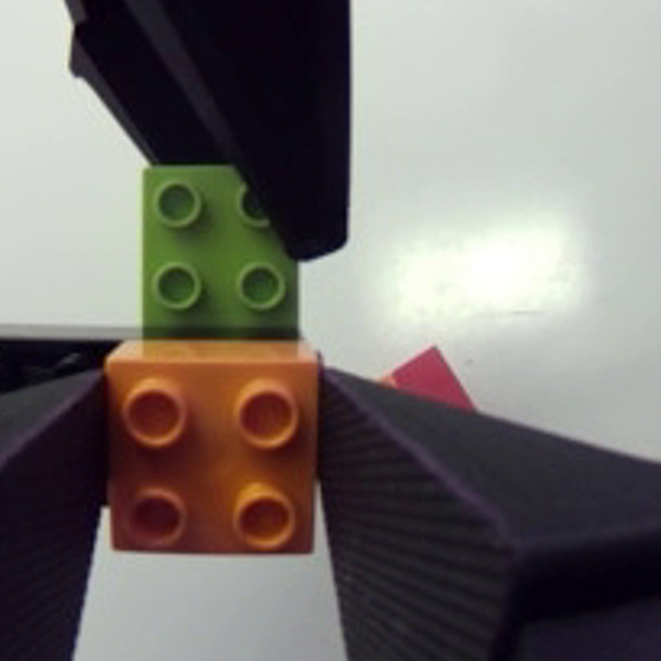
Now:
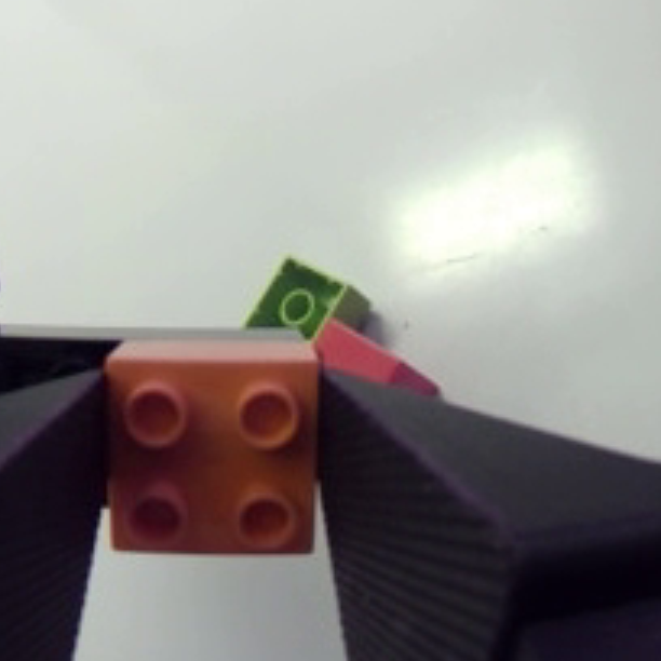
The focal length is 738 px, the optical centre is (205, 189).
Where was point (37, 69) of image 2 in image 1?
hidden
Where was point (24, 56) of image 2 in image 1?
hidden
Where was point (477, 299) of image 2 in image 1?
[535, 351]
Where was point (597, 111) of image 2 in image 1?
[660, 208]
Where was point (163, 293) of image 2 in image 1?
hidden
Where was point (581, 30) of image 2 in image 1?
[656, 135]
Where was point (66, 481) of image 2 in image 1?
on the gripper
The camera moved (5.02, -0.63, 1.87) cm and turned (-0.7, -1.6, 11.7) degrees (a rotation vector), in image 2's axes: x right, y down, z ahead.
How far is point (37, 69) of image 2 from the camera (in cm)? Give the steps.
In image 1: hidden, so can't triangulate
Depth by eye ~ 51.8 cm
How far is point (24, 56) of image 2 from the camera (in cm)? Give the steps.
In image 1: hidden, so can't triangulate
Depth by eye ~ 54.4 cm
